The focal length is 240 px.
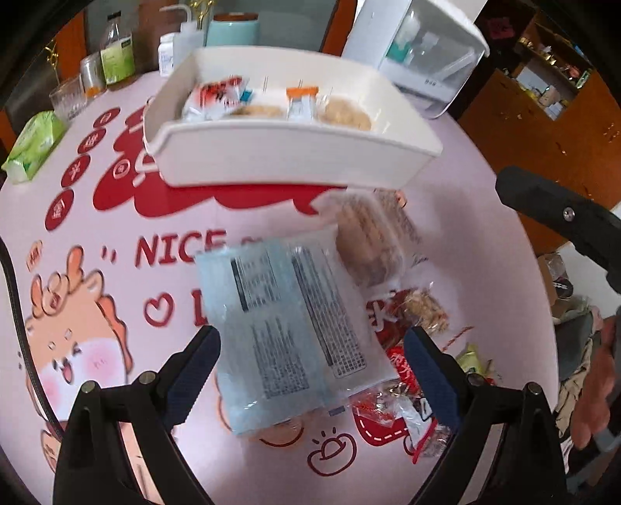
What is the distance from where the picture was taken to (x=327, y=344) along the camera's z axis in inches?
6.31

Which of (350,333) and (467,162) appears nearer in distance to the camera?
(350,333)

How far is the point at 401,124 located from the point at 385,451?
0.391 meters

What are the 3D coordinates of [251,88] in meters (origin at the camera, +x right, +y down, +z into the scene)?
(-0.096, -0.294, 0.318)

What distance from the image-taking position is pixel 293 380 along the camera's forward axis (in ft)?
0.471

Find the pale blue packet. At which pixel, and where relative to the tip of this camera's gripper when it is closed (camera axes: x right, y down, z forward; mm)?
(287, 330), offset (-14, 12, 29)

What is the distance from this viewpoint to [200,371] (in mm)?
86

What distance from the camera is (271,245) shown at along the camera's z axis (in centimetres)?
18.7

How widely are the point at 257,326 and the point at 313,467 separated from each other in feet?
0.437

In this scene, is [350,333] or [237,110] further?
[237,110]

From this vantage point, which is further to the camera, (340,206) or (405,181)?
(405,181)

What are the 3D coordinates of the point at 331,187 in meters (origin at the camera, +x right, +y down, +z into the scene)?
(0.027, -0.087, 0.266)

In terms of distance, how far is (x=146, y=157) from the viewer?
0.226 metres

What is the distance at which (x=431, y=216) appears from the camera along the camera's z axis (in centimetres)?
29.3

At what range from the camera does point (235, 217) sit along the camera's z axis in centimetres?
22.1

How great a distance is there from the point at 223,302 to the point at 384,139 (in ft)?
0.650

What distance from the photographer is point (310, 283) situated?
178 mm

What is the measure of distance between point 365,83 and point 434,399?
1.487ft
